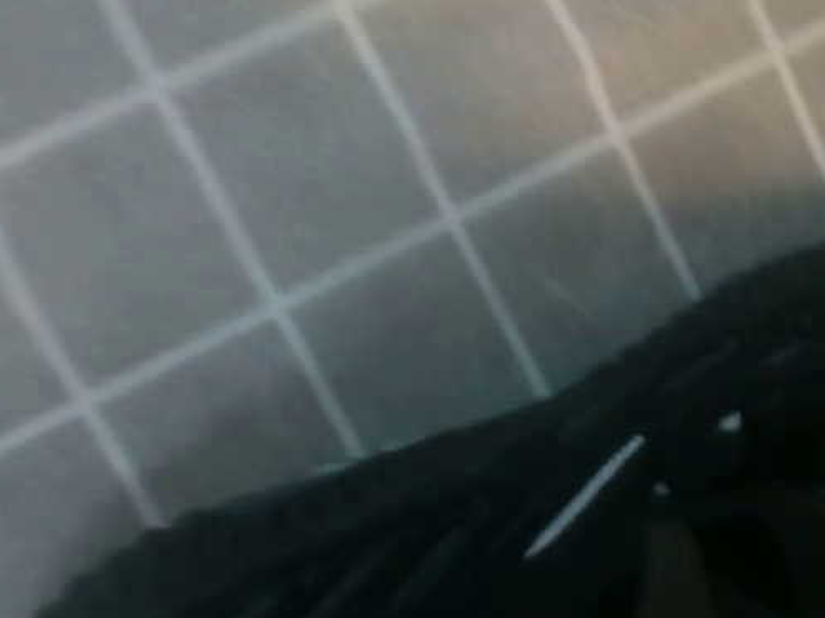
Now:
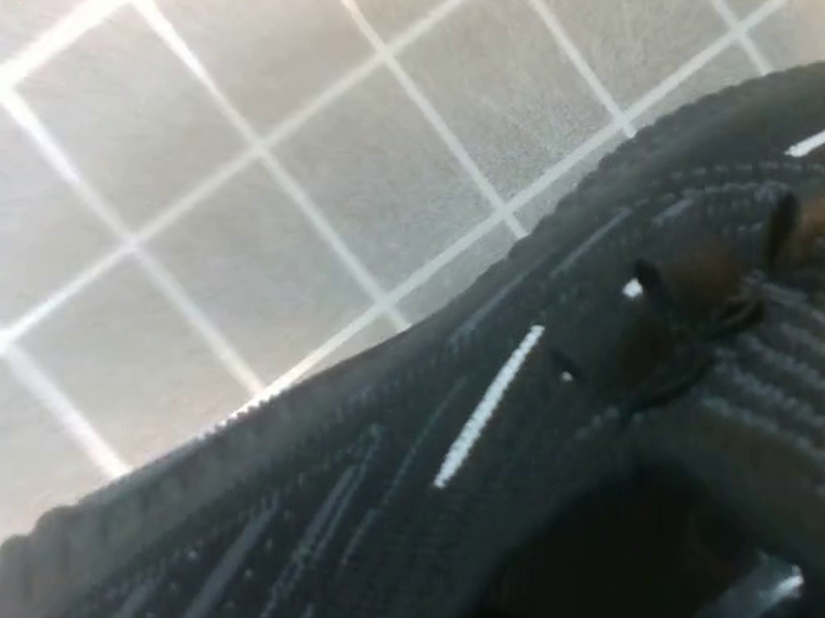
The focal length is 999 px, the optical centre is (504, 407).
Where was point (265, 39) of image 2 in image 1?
[308, 179]
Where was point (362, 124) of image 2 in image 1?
[410, 299]
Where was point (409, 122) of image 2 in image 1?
[467, 305]
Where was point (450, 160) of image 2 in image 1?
[509, 358]
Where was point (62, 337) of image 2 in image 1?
out of view
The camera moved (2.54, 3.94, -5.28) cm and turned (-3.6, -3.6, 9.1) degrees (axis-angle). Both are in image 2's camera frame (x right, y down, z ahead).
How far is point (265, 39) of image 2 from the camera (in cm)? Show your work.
Match in image 1: (308, 179)
Lens distortion: small
With the camera's turn undone = (308, 179) rotated by (3.6, 3.6, -9.1) degrees = (331, 144)
Shift in y = 144 - 39 = 105 px
Pixels from centre = 144 - 407 = -263 px
Depth = (focal length · move down - pixels from centre · move ahead) / shift = (999 · 3.94 - (-263) · (-5.28)) / 105 = (3936.06 - 1388.64) / 105 = 2547.42 / 105 = 24.3 cm
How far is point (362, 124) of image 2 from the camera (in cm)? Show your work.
Match in image 1: (410, 299)
Lens distortion: small
With the camera's turn undone = (410, 299) rotated by (3.6, 3.6, -9.1) degrees = (451, 247)
Shift in y = 247 - 124 = 123 px
Pixels from centre = 247 - 407 = -160 px
Depth = (focal length · move down - pixels from centre · move ahead) / shift = (999 · 3.94 - (-160) · (-5.28)) / 123 = (3936.06 - 844.8) / 123 = 3091.26 / 123 = 25.1 cm
